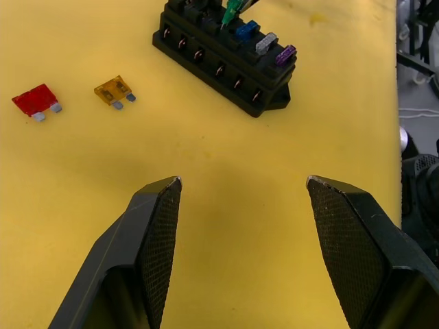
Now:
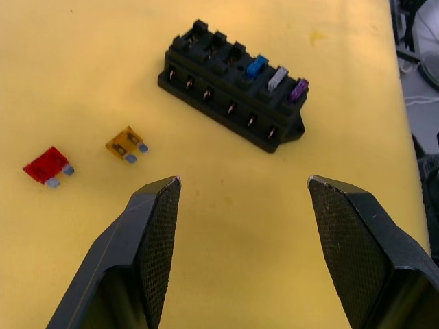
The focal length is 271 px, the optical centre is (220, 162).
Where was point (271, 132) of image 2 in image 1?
[256, 95]
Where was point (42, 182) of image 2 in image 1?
[29, 115]
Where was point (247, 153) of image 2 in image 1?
[231, 115]
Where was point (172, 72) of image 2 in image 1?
[166, 30]
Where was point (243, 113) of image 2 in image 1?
[231, 75]
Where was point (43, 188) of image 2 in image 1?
[29, 121]
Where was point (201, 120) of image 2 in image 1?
[191, 80]
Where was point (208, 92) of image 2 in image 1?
[199, 53]
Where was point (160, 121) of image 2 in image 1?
[151, 76]
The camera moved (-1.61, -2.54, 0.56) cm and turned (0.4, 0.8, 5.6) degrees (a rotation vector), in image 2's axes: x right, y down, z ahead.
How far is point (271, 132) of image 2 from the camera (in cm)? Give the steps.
Same point in image 1: (256, 95)
Lens distortion: small
With the camera's turn undone = (256, 95) rotated by (-0.4, -0.8, -5.6) degrees = (246, 94)
Parallax in y = 94 - 132 = -38 px
Pixels from centre = 94 - 162 = -68 px
Depth = (focal length × move down - pixels from centre × move ahead) / parallax = (271 × (-2.54) - (-68) × 0.56) / (-38) = (-688.34 - (-38.08)) / (-38) = -650.26 / (-38) = 17.1 cm
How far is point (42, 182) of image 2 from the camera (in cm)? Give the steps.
Same point in image 1: (29, 115)
Lens distortion: small
With the camera's turn undone = (29, 115) rotated by (-0.4, -0.8, -5.6) degrees = (20, 136)
Parallax in y = 136 - 182 = -46 px
Pixels from centre = 136 - 162 = -26 px
Depth = (focal length × move down - pixels from centre × move ahead) / parallax = (271 × (-2.54) - (-26) × 0.56) / (-46) = (-688.34 - (-14.56)) / (-46) = -673.78 / (-46) = 14.6 cm
